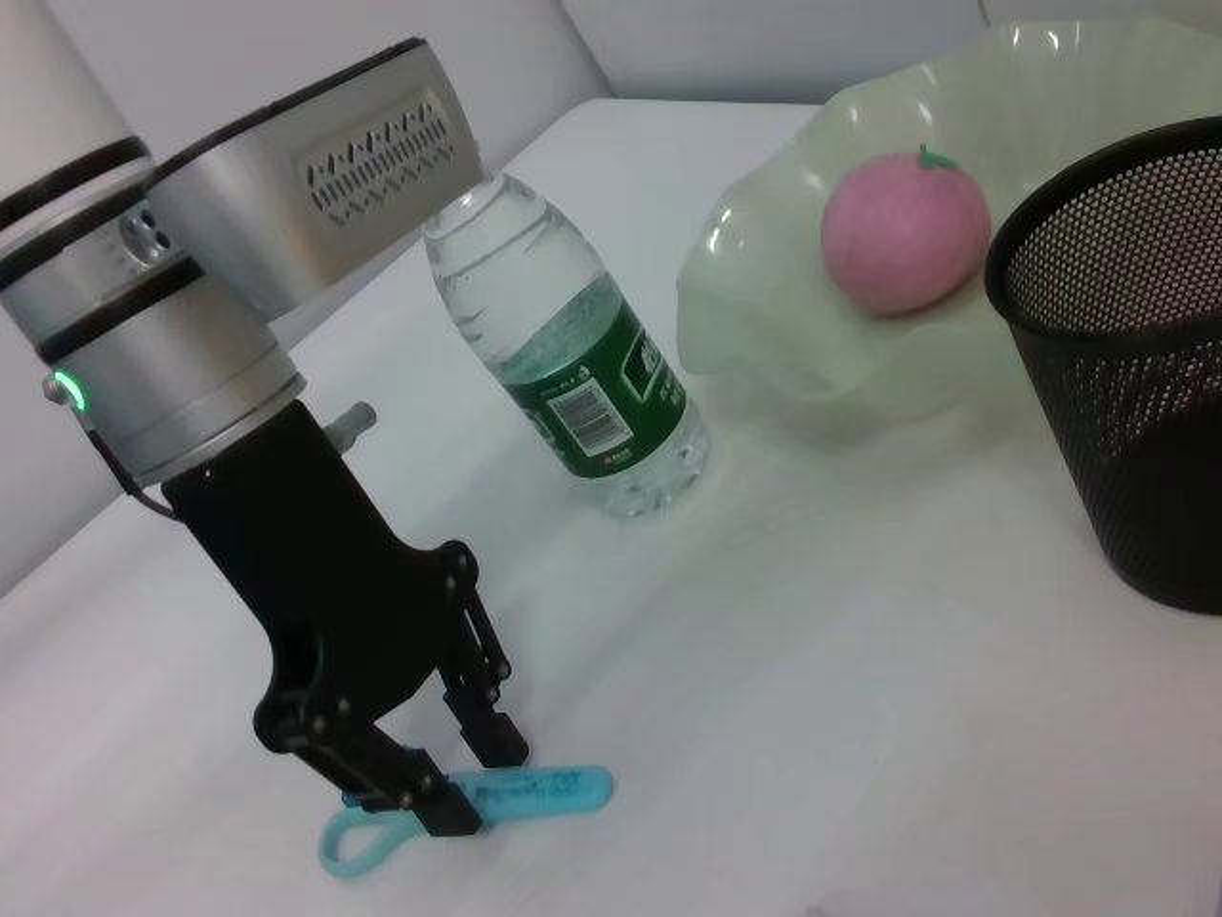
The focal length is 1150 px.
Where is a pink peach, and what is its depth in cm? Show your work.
Position in the image: (907, 234)
Endpoints: (823, 252), (988, 211)
Size in pixels = sqrt((988 - 823)^2 + (252 - 211)^2) = 170 px
Real size ≈ 6.5 cm
Distance from the camera = focal length * real size / size in pixels = 1150 * 6.5 / 170 = 44.0 cm
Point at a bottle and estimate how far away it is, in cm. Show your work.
Position in the image: (575, 352)
Endpoints: (505, 390), (628, 306)
Size in pixels = sqrt((628 - 505)^2 + (390 - 306)^2) = 149 px
Real size ≈ 5.7 cm
Distance from the camera = focal length * real size / size in pixels = 1150 * 5.7 / 149 = 44.0 cm
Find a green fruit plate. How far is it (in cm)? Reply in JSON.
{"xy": [764, 325], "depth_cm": 48.9}
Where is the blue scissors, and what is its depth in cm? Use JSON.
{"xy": [518, 795], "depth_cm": 39.1}
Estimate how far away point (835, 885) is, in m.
0.314
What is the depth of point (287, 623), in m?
0.332
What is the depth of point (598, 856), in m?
0.364
